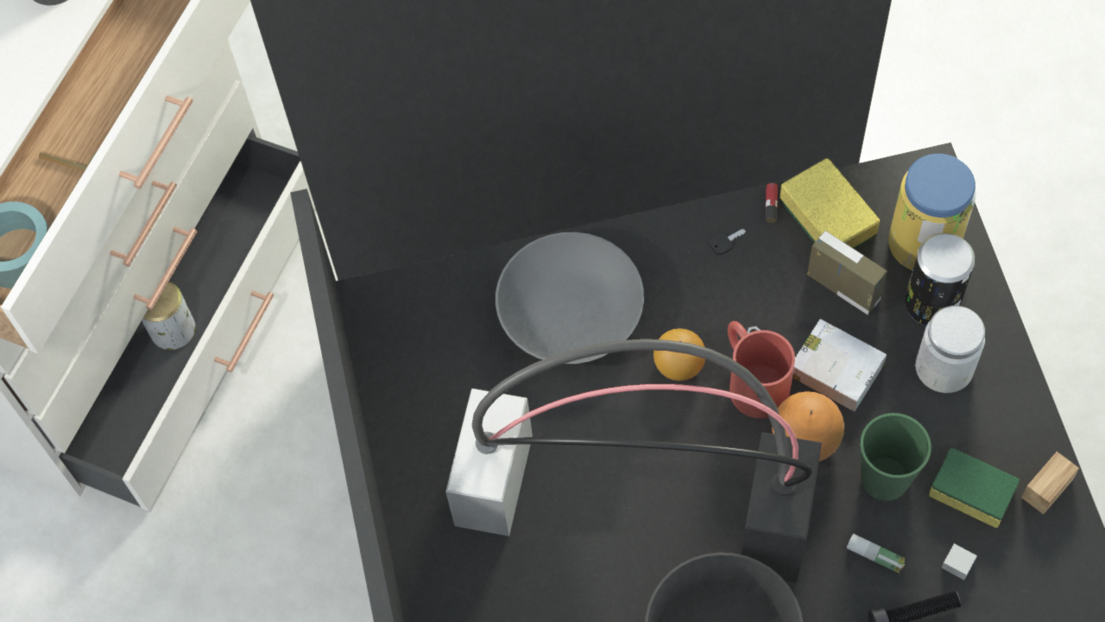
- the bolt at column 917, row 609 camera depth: 2.03 meters
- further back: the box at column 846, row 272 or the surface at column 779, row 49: the surface at column 779, row 49
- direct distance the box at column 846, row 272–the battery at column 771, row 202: 0.16 meters
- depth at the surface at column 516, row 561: 2.10 meters
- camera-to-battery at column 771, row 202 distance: 2.29 meters
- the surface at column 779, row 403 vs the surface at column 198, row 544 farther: the surface at column 198, row 544
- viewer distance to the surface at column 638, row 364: 2.21 meters
